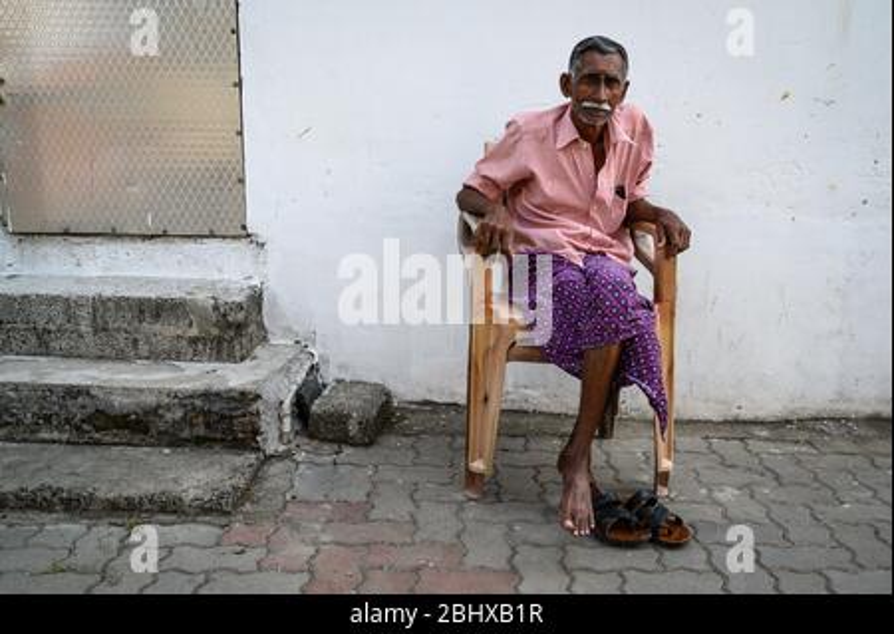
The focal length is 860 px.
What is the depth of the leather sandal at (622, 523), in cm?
276.8
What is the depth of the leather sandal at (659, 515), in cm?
278.7
